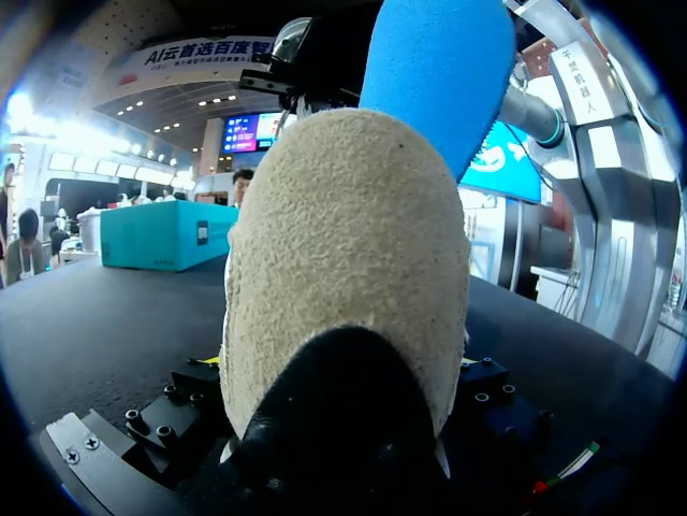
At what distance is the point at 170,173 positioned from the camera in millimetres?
5306

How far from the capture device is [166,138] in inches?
200.60

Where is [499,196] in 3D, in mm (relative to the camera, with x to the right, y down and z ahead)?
(1222, -519, 1397)

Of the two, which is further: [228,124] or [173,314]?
[228,124]

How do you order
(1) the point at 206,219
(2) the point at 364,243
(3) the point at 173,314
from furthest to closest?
(1) the point at 206,219, (3) the point at 173,314, (2) the point at 364,243

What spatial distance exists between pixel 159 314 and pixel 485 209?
11.891 feet

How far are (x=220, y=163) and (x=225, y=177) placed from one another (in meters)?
0.677

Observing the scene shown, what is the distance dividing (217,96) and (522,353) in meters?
8.489

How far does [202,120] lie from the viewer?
538.2 cm

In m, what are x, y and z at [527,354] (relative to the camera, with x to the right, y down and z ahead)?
(0.172, 0.084, 0.145)

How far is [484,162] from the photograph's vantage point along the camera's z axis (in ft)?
4.325

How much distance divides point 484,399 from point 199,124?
852.8 cm

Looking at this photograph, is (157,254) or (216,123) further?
(216,123)

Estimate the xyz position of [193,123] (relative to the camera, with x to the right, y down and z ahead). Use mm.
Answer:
(-4927, -4657, 5286)

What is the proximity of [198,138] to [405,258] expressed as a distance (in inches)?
328.58

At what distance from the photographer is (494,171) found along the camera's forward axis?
51.82 inches

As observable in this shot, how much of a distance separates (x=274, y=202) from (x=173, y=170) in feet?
26.723

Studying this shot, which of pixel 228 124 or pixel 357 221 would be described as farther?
pixel 228 124

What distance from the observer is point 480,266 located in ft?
8.423

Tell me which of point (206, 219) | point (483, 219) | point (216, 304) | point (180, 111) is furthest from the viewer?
point (180, 111)

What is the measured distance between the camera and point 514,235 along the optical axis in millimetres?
1580

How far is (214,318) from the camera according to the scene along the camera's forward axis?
0.670 ft

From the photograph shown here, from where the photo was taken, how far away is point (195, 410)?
5.2 centimetres
